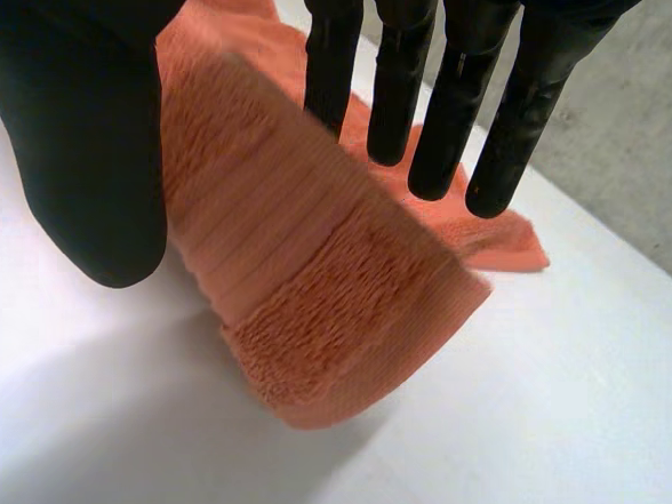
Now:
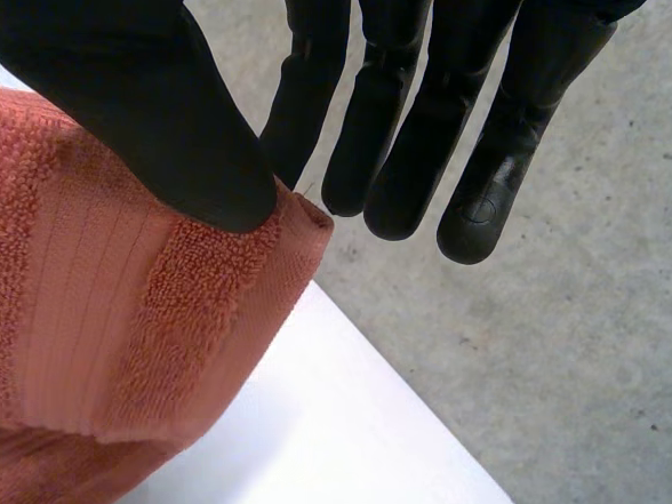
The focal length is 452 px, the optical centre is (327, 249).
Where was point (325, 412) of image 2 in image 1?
[578, 277]
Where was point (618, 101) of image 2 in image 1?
out of view
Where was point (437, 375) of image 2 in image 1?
out of view
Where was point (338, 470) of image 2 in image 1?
[613, 331]
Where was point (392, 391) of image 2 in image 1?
[638, 266]
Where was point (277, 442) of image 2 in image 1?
[544, 299]
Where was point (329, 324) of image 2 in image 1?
[551, 199]
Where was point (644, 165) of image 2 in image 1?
out of view
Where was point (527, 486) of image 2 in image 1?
out of view
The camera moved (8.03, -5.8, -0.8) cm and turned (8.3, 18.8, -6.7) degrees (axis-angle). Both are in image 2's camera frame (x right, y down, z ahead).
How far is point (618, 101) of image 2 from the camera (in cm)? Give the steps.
Same point in image 1: out of view, so can't triangulate
Estimated depth: about 54.8 cm
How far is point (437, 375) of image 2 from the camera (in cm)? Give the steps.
Same point in image 1: out of view, so can't triangulate
Estimated depth: about 65.1 cm
